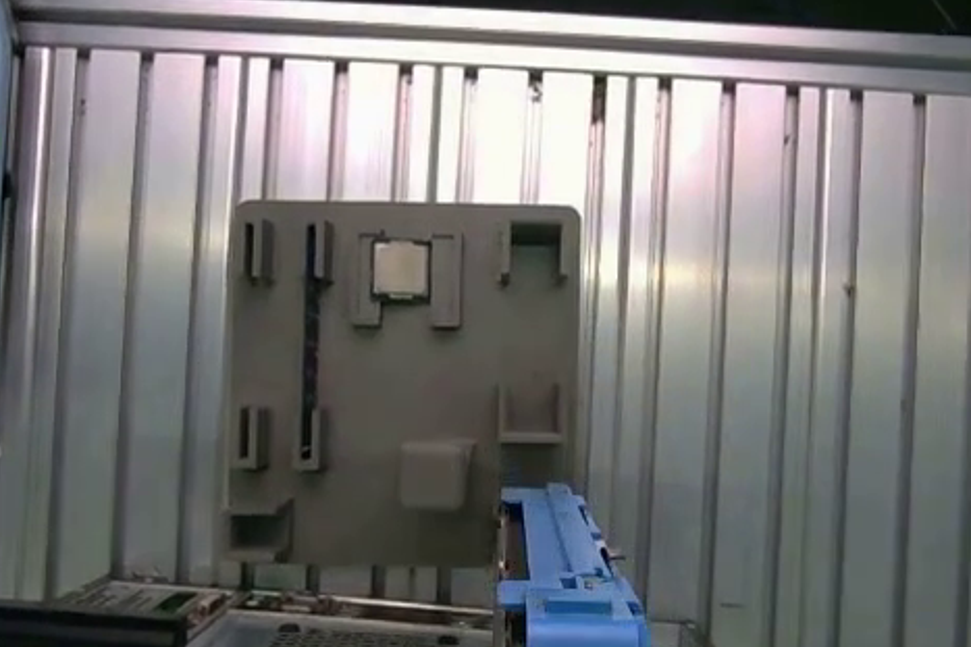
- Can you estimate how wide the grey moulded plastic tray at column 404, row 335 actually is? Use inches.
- about 8.1 in
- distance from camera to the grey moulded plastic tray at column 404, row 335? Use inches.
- about 19.5 in
